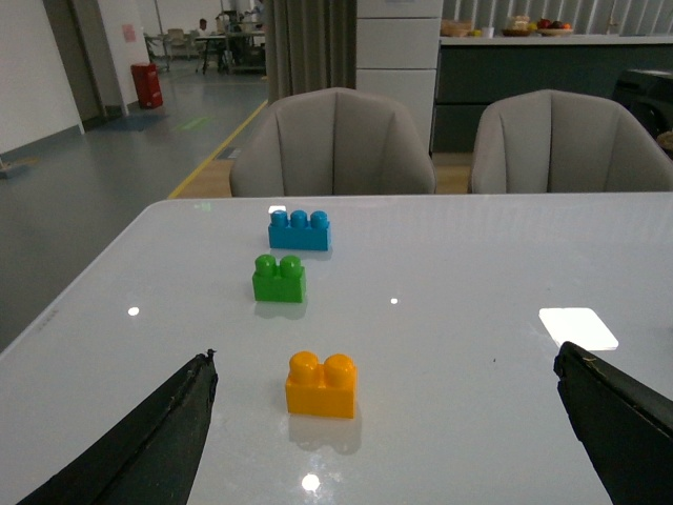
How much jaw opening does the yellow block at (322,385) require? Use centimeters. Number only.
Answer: 6.3
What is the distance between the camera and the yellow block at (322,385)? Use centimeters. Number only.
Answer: 37.7
